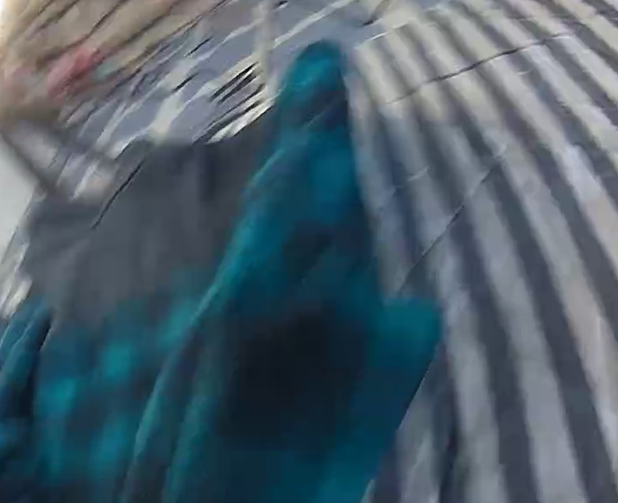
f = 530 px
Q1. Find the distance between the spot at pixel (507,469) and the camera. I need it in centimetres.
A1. 13.6 cm.

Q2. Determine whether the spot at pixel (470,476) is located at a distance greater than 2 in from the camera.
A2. Yes.

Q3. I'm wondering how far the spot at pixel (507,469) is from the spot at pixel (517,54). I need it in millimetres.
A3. 216 mm.

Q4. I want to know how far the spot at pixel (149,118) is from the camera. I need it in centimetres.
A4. 64.3 cm.

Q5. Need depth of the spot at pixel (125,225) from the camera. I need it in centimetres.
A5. 36.3 cm.

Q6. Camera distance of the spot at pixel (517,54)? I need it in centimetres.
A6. 25.8 cm.

